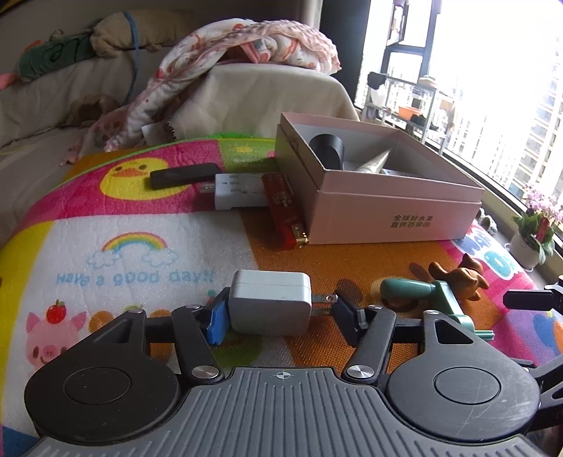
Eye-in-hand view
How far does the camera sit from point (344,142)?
36.6 cm.
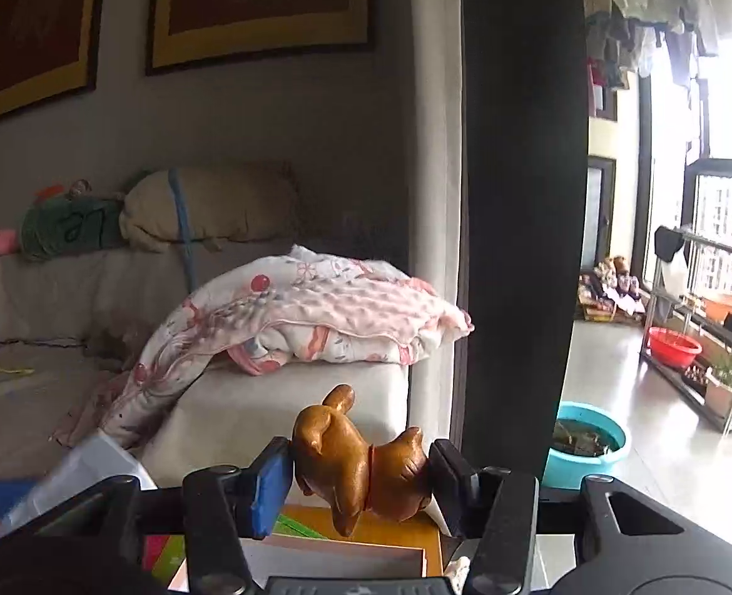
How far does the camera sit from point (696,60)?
139.2 cm.
